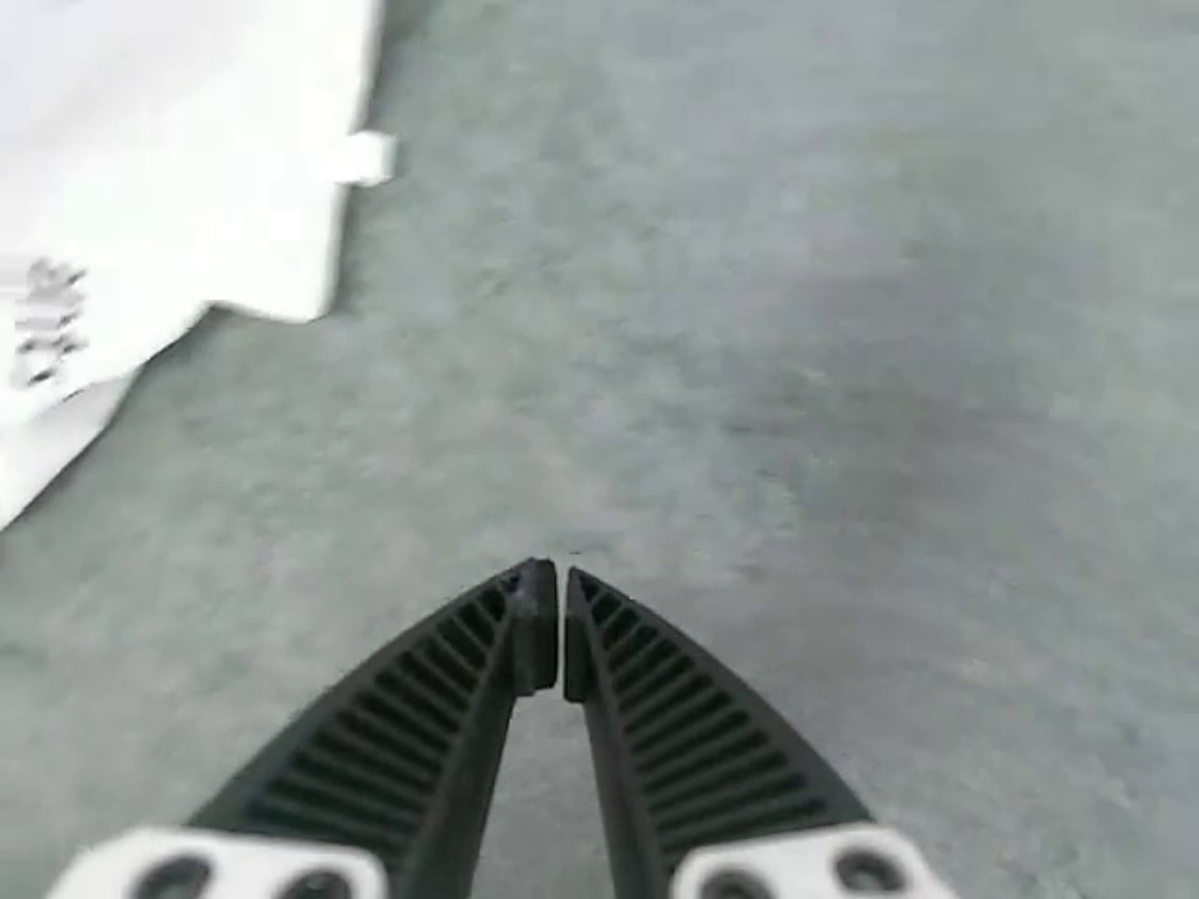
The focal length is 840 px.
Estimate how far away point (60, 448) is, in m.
0.26
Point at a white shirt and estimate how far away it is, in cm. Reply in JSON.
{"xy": [169, 169], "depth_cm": 26.2}
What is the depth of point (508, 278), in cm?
28.5
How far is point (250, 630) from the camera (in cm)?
27.4
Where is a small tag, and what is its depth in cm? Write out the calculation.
Location: (368, 158)
Edge pixels: (361, 186), (368, 131)
Apparent size = √((368 − 361)² + (186 − 131)²) = 55 px
Real size ≈ 1.8 cm
Depth = focal length × real size / apparent size = 840 × 1.8 / 55 = 27.5 cm
